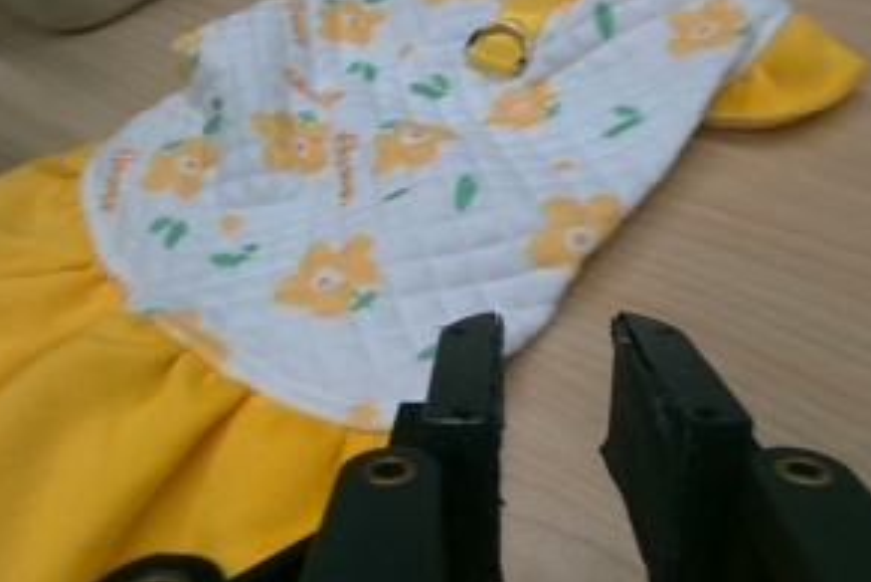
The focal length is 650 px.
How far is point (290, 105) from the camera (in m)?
0.226
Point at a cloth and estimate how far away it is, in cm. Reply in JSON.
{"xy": [93, 437], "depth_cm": 15.2}
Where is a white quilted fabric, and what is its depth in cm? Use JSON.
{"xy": [362, 195], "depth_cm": 20.4}
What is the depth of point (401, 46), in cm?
24.3
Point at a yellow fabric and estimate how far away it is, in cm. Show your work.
Pixel: (806, 70)
Endpoints: (755, 63), (807, 112)
Apparent span = √((807 - 755)² + (112 - 63)²) = 71 px
True span ≈ 2.3 cm
Distance = focal length · true span / apparent span = 650 · 2.3 / 71 = 21.1 cm
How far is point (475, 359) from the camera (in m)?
0.090
